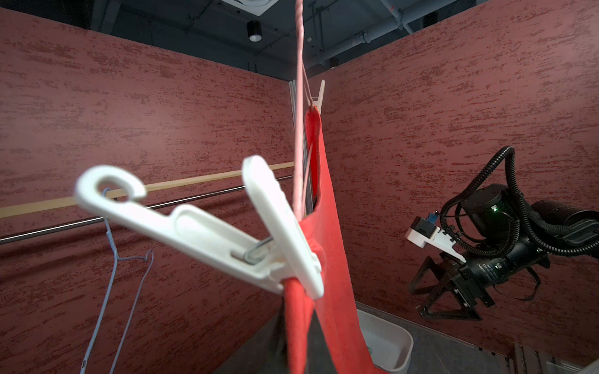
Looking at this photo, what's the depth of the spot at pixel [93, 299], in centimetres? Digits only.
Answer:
48.7
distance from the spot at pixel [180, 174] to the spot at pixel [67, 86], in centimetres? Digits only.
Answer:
28.5
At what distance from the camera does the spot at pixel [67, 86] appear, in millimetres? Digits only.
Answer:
449
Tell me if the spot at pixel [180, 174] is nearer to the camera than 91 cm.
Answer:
yes
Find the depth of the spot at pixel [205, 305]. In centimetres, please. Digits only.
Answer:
69.0
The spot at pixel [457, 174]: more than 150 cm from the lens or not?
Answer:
no
